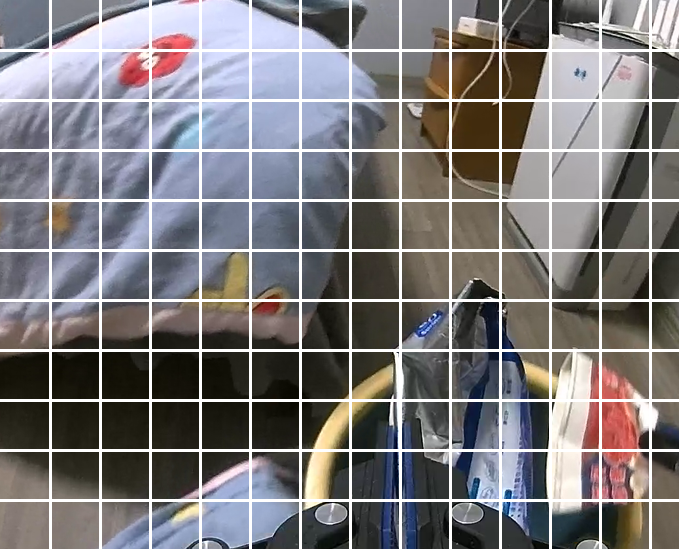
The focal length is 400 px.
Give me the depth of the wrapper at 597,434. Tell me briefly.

Depth: 18.3 centimeters.

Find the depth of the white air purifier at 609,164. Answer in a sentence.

That's 59.3 centimeters.

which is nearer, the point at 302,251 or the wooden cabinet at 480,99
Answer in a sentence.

The closer one is the point at 302,251.

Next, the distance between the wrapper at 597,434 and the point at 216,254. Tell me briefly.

approx 26.2 centimeters

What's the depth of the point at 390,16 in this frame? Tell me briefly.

Somewhere near 232.8 centimeters.

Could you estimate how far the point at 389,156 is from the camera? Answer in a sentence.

It's roughly 142.8 centimeters from the lens.

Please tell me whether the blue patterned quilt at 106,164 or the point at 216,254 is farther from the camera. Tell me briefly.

the blue patterned quilt at 106,164

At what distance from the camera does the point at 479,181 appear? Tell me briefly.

128.7 centimeters, roughly.

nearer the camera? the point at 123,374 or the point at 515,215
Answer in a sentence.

The point at 123,374 is in front.

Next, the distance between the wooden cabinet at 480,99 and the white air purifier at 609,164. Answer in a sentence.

That's roughly 61.6 centimeters.

